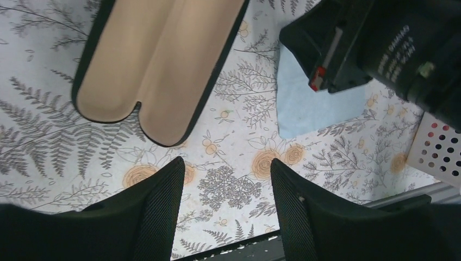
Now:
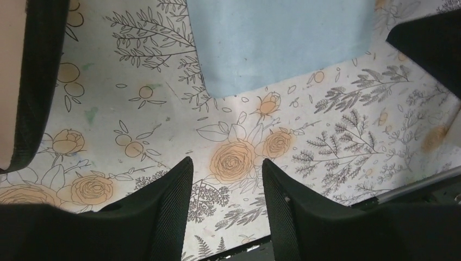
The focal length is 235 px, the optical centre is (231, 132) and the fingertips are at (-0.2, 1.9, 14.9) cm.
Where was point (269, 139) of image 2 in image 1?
[289, 151]
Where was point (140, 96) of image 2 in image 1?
[221, 116]
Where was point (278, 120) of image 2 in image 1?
[295, 138]
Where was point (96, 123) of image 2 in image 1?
[194, 130]
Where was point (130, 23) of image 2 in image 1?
[224, 77]
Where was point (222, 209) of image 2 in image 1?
[255, 200]
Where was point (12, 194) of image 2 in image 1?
[140, 171]
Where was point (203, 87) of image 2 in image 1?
[255, 114]
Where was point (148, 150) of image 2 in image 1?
[219, 151]
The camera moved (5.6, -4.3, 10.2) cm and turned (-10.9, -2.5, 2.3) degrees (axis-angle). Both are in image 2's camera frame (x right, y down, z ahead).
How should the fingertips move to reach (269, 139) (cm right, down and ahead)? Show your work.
In image 1: (289, 151)
Lens distortion: small
With the camera's turn undone = (289, 151) rotated by (10.9, 2.5, -2.3) degrees = (300, 104)
Parallax in y = 104 − 139 = -35 px
Pixels from centre = 104 − 132 = -28 px
Depth = (focal length × move down − pixels from centre × move ahead) ÷ parallax = (235 × (-4.3) − (-28) × 10.2) ÷ (-35) = (-1010.5 − (-285.6)) ÷ (-35) = -724.9 ÷ (-35) = 20.7 cm
Right of the camera = (x − centre x) × depth ÷ focal length = (269 − 231) × 20.7 ÷ 235 = 3.3 cm
Down from the camera = (y − centre y) × depth ÷ focal length = (139 − 132) × 20.7 ÷ 235 = 0.6 cm
From the fingertips = (right, down, depth) − fingertips = (3.3, 0.6, 20.7) − (-0.2, 1.9, 14.9) = (3.5, -1.3, 5.8) cm
Would closing now pinch that exact spot? no
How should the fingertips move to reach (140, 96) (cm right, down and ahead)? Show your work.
In image 1: (221, 116)
Lens distortion: small
With the camera's turn undone = (221, 116) rotated by (10.9, 2.5, -2.3) degrees = (230, 70)
Parallax in x = 230 − 140 = 90 px
Pixels from centre = 230 − 231 = -1 px
Depth = (focal length × move right − pixels from centre × move ahead) ÷ parallax = (235 × 5.6 − (-1) × 10.2) ÷ 90 = (1316 − (-10.2)) ÷ 90 = 1326.2 ÷ 90 = 14.7 cm
Right of the camera = (x − centre x) × depth ÷ focal length = (140 − 231) × 14.7 ÷ 235 = -5.7 cm
Down from the camera = (y − centre y) × depth ÷ focal length = (96 − 132) × 14.7 ÷ 235 = -2.3 cm
From the fingertips = (right, down, depth) − fingertips = (-5.7, -2.3, 14.7) − (-0.2, 1.9, 14.9) = (-5.5, -4.2, -0.2) cm
Would closing now pinch that exact spot? no
